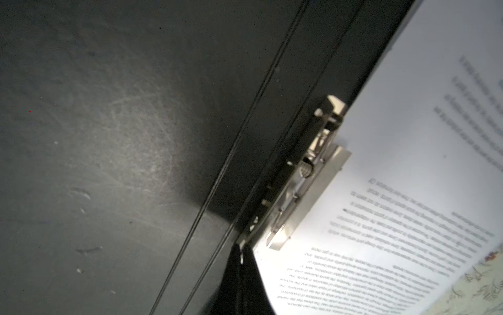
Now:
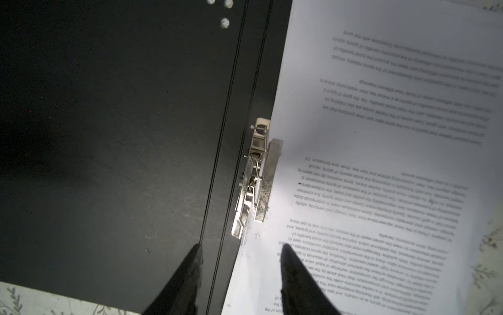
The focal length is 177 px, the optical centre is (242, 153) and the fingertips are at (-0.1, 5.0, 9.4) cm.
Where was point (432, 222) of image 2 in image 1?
[445, 260]
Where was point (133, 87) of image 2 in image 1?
out of view
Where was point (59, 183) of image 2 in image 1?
out of view
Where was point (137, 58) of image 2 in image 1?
out of view
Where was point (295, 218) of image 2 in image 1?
[319, 247]
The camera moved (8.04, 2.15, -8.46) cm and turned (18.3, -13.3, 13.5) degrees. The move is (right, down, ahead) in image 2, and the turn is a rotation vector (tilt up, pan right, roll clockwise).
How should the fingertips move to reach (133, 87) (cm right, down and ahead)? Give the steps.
In image 1: out of view, so can't triangulate
Depth ≈ 15.5 cm
Right of the camera ≈ -9.5 cm
Down from the camera ≈ -5.5 cm
From the fingertips = (right, down, depth) − fingertips = (-9.5, -5.5, 15.5) − (-0.1, 5.0, 9.4) = (-9.4, -10.5, 6.1) cm
Between the fingers? no
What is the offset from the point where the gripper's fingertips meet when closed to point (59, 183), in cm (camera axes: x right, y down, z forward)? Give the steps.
In image 1: out of view, so can't triangulate
Depth ≈ 16.6 cm
Right of the camera ≈ -17.3 cm
Down from the camera ≈ 2.6 cm
From the fingertips = (right, down, depth) − fingertips = (-17.3, 2.6, 16.6) − (-0.1, 5.0, 9.4) = (-17.2, -2.4, 7.2) cm
Between the fingers? no
